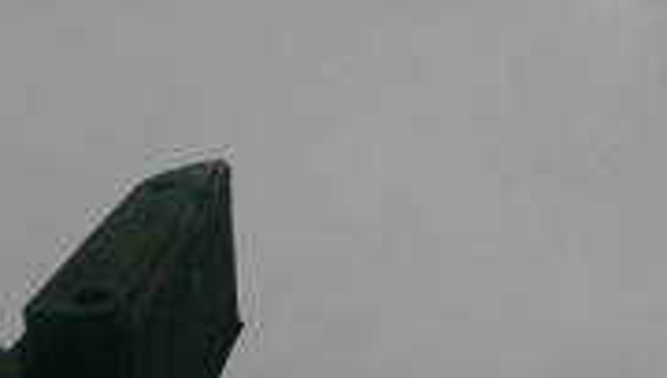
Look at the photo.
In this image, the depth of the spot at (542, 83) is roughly 27.4 cm.
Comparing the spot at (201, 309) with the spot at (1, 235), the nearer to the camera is the spot at (201, 309).
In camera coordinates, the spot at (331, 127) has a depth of 26.0 cm.
